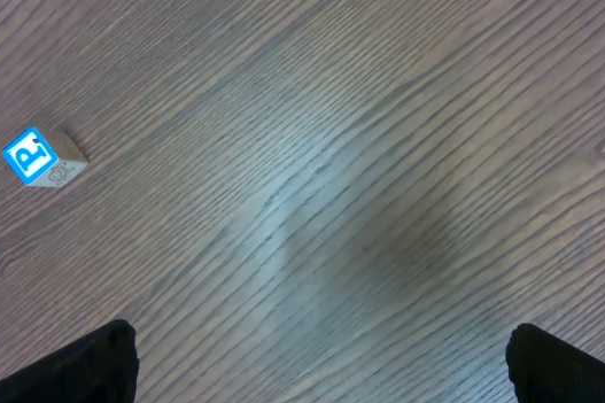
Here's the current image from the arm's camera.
The sideways correction needed to align the end effector with the blue cube at x=39, y=159 is 7.8 inches left.
As far as I can tell, the blue cube at x=39, y=159 is 9.8 inches from the camera.
